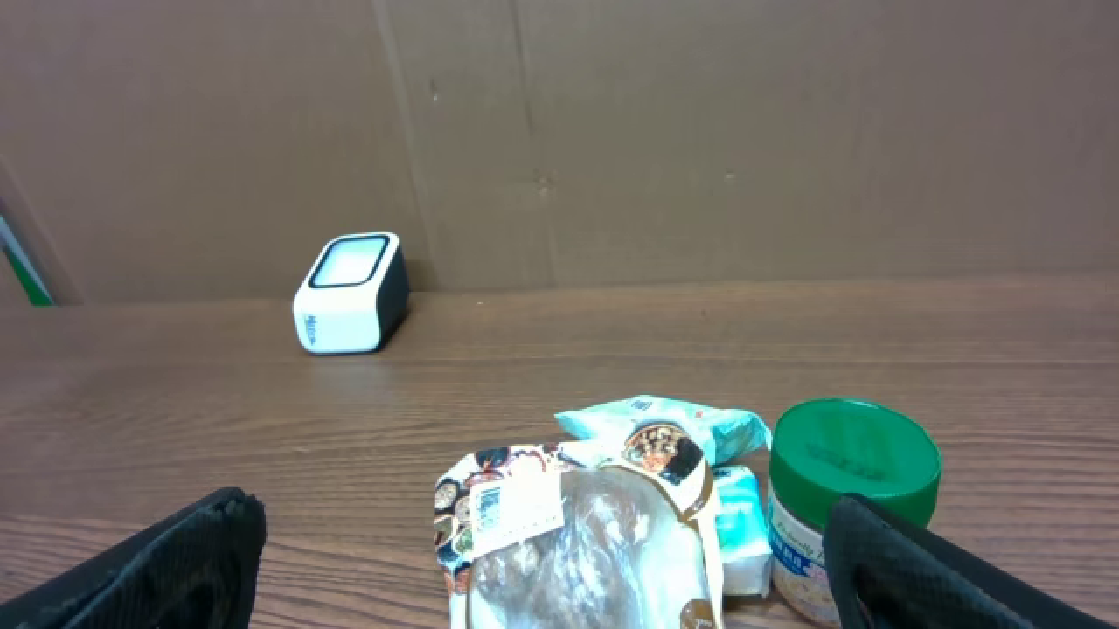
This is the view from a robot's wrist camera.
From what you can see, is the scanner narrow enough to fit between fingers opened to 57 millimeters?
no
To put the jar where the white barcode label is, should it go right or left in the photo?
left
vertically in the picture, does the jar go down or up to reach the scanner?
up
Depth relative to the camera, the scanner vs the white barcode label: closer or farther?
farther
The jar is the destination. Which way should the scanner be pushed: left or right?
right
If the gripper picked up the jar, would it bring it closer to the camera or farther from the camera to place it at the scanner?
farther
